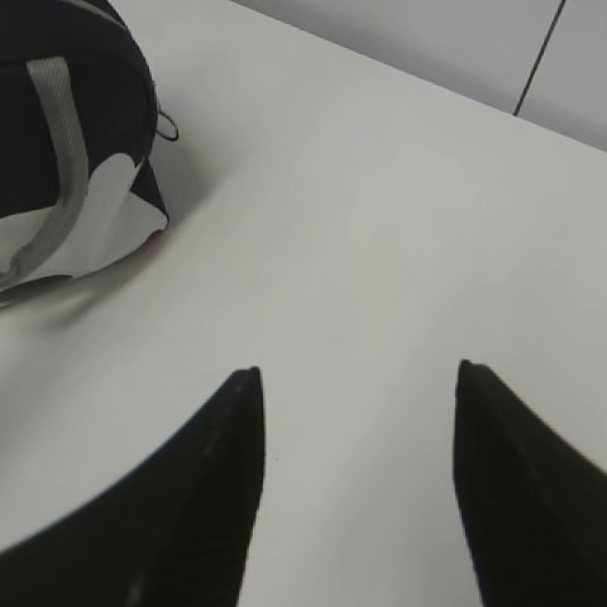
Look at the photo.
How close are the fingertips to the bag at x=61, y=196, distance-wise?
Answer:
31.8 centimetres
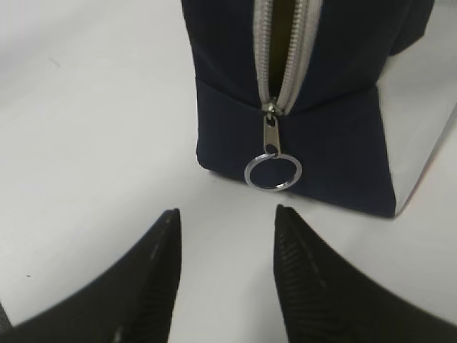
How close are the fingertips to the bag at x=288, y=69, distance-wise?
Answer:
6.6 centimetres
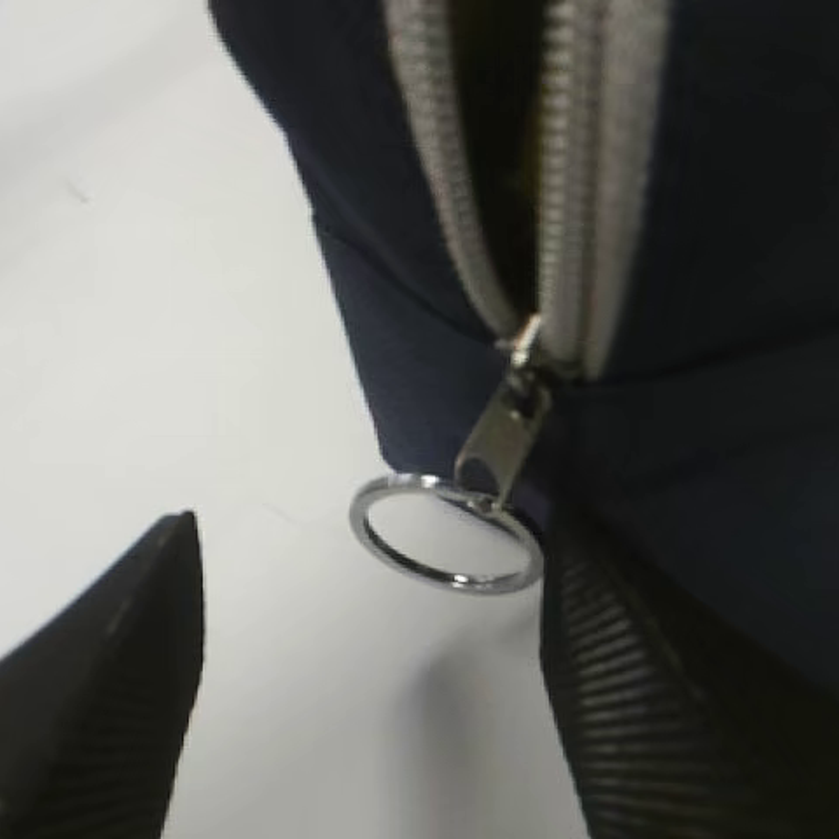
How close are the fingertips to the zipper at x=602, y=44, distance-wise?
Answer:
7.8 centimetres
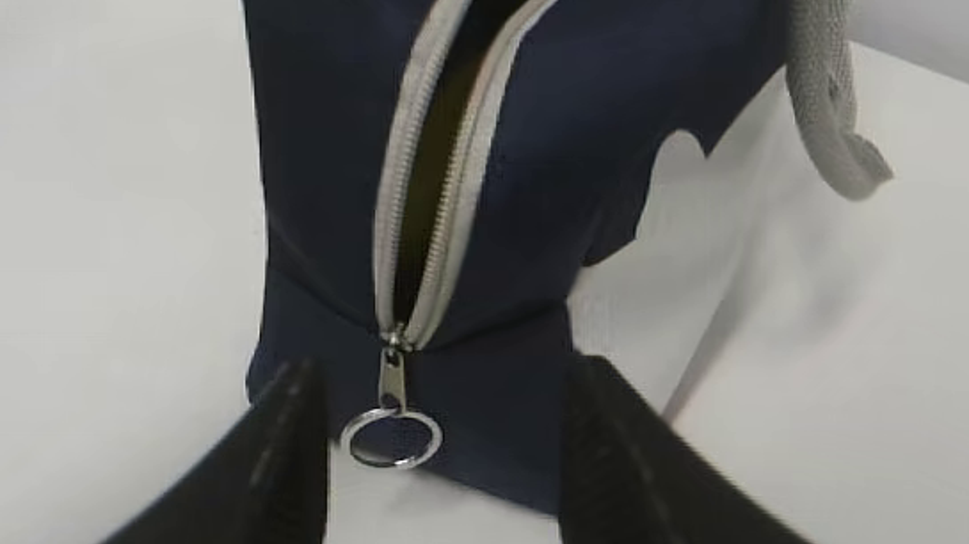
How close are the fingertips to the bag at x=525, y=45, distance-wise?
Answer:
10.9 centimetres
